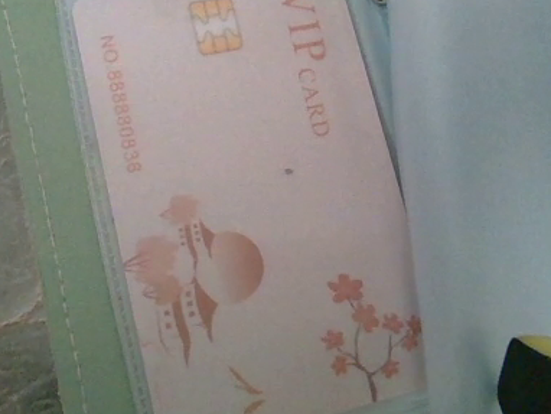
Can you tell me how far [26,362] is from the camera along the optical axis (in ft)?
0.35

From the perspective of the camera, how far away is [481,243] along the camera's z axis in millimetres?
107

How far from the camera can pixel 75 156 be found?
105mm

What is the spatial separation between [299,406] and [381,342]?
1.9cm

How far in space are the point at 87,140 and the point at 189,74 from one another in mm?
24

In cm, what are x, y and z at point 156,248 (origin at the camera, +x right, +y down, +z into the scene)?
(-2.2, 0.8, 10.4)

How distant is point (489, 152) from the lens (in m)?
0.11

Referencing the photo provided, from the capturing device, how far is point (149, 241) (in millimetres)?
104

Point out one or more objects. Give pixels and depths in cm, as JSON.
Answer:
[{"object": "VIP card", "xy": [244, 214], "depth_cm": 10.6}, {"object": "open card holder", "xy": [81, 244], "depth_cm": 10.5}]

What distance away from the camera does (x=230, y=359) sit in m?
0.10

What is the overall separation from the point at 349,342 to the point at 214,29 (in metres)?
0.07

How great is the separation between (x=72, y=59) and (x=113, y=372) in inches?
2.35

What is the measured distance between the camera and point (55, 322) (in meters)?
0.10

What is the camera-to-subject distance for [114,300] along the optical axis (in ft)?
0.34

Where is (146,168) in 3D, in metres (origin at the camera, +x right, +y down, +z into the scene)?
(-0.024, -0.007, 0.105)
